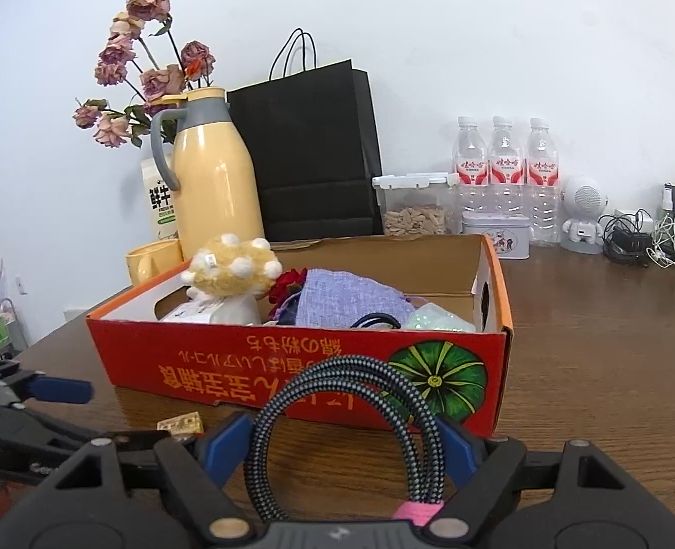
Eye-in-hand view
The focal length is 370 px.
1. The spot at pixel [446, 33] — depth? Round it. Spell it out.
twenty-two inches
2. The spot at pixel [581, 358] — depth? Round it. Spell it out.
ten inches
3. The spot at pixel [308, 22] — depth? Round it. Spell it out.
twenty-five inches
4. The spot at pixel [330, 368] — depth? Round it. Spell it out.
five inches
